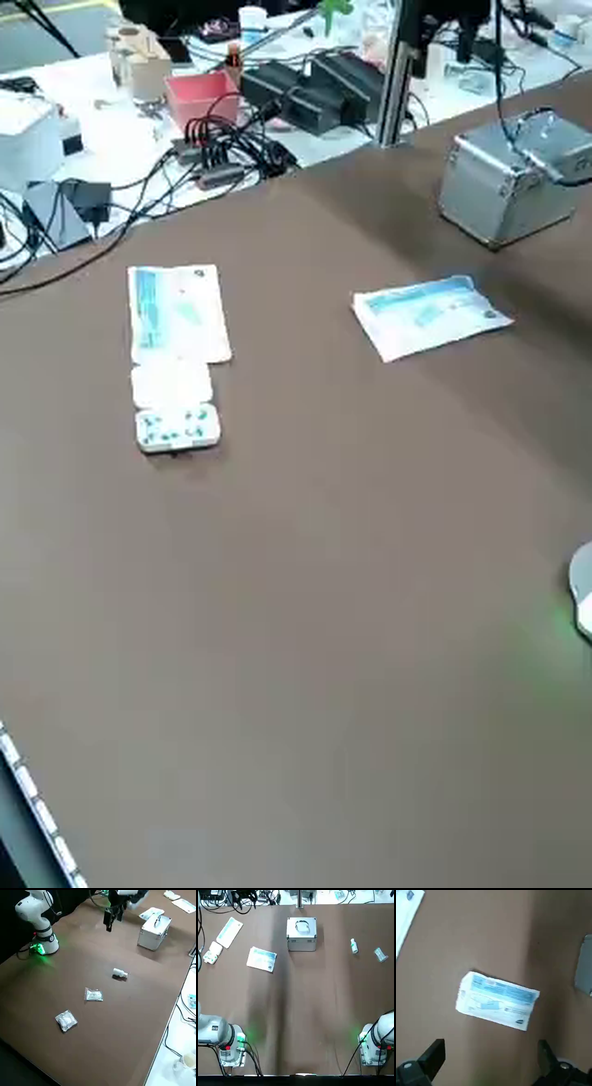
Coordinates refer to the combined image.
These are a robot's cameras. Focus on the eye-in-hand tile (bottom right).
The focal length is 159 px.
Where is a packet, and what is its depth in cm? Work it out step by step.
Position in the image: (497, 1000)
Edge pixels: (458, 989), (532, 1010)
Size in the image = √((532 - 458)² + (1010 - 989)²) = 77 px
True size ≈ 24.7 cm
Distance from the camera = focal length · true size / size in the image = 159 · 24.7 / 77 = 51.0 cm
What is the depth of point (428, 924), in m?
0.459
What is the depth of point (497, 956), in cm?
47.9
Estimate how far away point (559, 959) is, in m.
0.477
